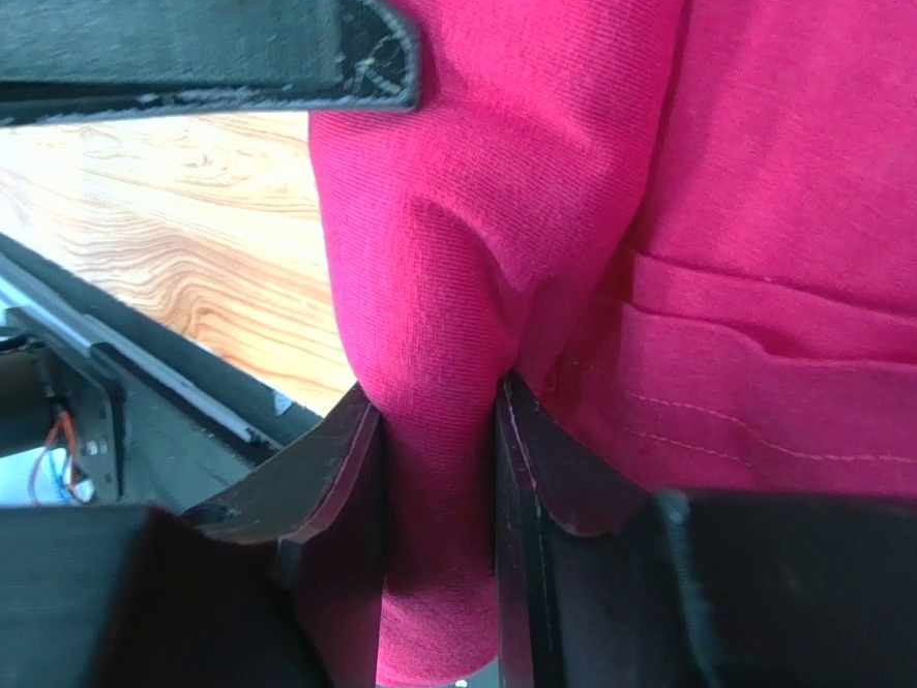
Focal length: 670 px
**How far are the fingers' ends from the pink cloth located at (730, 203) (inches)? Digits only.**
2.8

